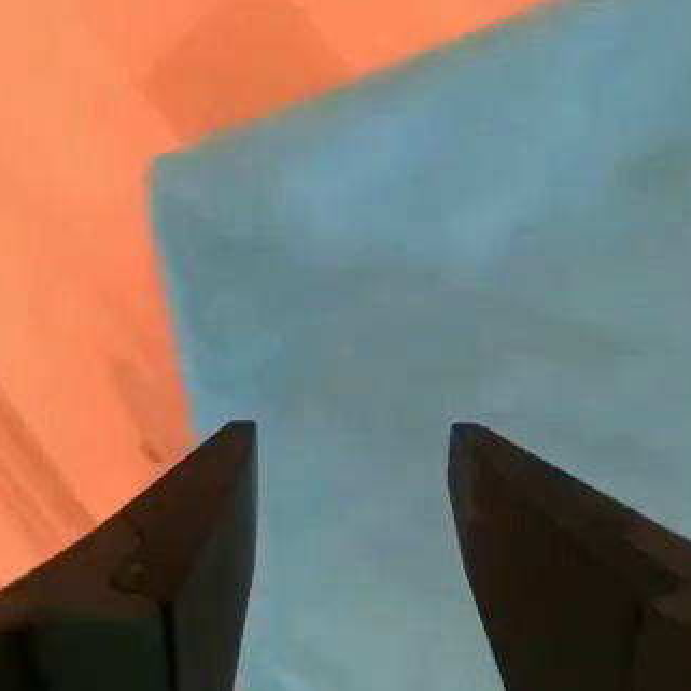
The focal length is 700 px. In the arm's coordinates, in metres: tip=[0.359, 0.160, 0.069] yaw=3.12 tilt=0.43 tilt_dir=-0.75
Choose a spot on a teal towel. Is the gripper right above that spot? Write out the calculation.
Teal towel: pixel (612, 237)
Where the gripper would land: (439, 383)
Gap right in the image: about 0.040 m
Gap up in the image: about 0.037 m
Image right, in the arm's axes = (cos(yaw), sin(yaw)) = (cos(3.12), sin(3.12)) = (-1.000, 0.022)
Image up, in the arm's axes = (-sin(yaw), cos(yaw)) = (-0.022, -1.000)
Move = gap right * image right + gap up * image up = 0.040 * (-1.000, 0.022) + 0.037 * (-0.022, -1.000) = (-0.041, -0.036) m
New position = tip + move = (0.359, 0.160) + (-0.041, -0.036) = (0.318, 0.124) m
Distance to move = sqrt((-0.041)^2 + (-0.036)^2) = 0.055 m
Lined up (within 0.02 m)? 0.055 >= 0.02, so no
